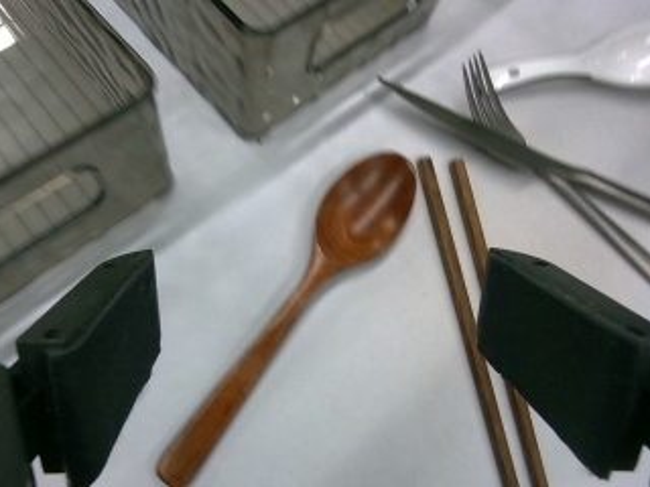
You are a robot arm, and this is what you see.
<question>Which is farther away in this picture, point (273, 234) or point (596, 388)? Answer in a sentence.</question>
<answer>Comparing point (273, 234) with point (596, 388), the object at greater depth is point (273, 234).</answer>
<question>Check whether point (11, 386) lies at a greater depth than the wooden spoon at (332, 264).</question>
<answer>no</answer>
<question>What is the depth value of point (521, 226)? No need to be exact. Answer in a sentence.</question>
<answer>From the lens, point (521, 226) is about 10 inches away.</answer>
